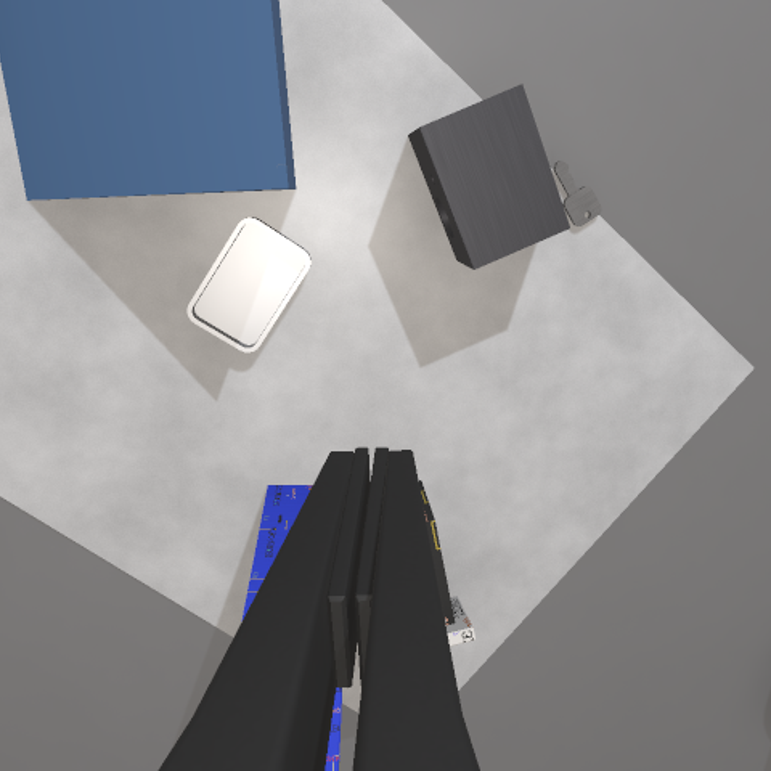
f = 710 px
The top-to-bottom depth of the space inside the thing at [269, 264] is 0.3 inches.
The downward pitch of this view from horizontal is 74 deg.
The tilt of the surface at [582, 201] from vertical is 90 deg.
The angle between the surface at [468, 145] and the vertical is 90 deg.
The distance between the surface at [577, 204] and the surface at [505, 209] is 2.8 inches.
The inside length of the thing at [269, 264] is 2.5 inches.
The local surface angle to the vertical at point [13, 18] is 57 deg.
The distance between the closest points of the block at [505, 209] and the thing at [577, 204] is 0.6 inches.
